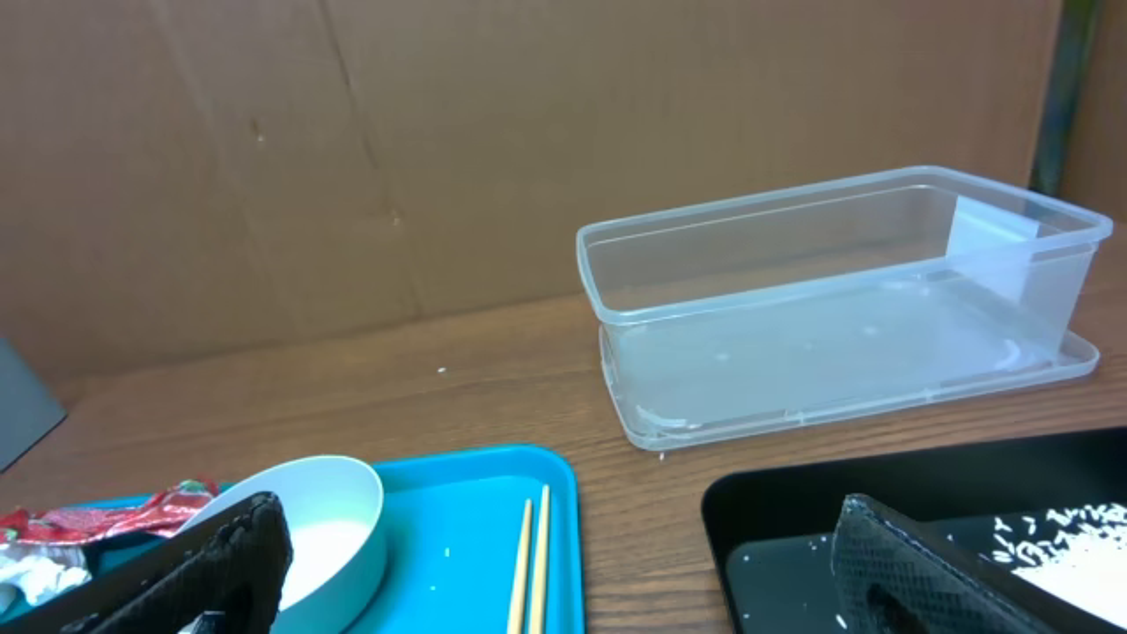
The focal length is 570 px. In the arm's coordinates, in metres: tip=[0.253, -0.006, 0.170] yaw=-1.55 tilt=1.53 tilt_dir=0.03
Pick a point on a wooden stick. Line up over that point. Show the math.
Wooden stick: at (525, 522)
Going straight down, the gripper lands: below the image
Gap right in the image ≈ -0.052 m
Gap up in the image ≈ 0.174 m
Image right, in the arm's axes = (cos(yaw), sin(yaw)) = (cos(-1.55), sin(-1.55)) = (0.021, -1.000)
Image up, in the arm's axes = (-sin(yaw), cos(yaw)) = (1.000, 0.021)
Move = gap right × image right + gap up × image up = -0.052 × (0.021, -1.000) + 0.174 × (1.000, 0.021) = (0.173, 0.056) m
Goal = tip + move = (0.253, -0.006) + (0.173, 0.056) = (0.426, 0.050) m
Length of the move = √(0.173² + 0.056²) = 0.182 m
Lined up already (within 0.02 m)? 0.182 ≥ 0.02, so no
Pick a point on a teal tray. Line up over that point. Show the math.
Teal tray: at (460, 492)
Going straight down, the gripper lands: below the image
Gap right in the image ≈ -0.100 m
Gap up in the image ≈ 0.211 m
Image right, in the arm's axes = (cos(yaw), sin(yaw)) = (cos(-1.55), sin(-1.55)) = (0.021, -1.000)
Image up, in the arm's axes = (-sin(yaw), cos(yaw)) = (1.000, 0.021)
Move = gap right × image right + gap up × image up = -0.100 × (0.021, -1.000) + 0.211 × (1.000, 0.021) = (0.209, 0.104) m
Goal = tip + move = (0.253, -0.006) + (0.209, 0.104) = (0.462, 0.098) m
Length of the move = √(0.209² + 0.104²) = 0.233 m
Lined up already (within 0.02 m)? 0.233 ≥ 0.02, so no
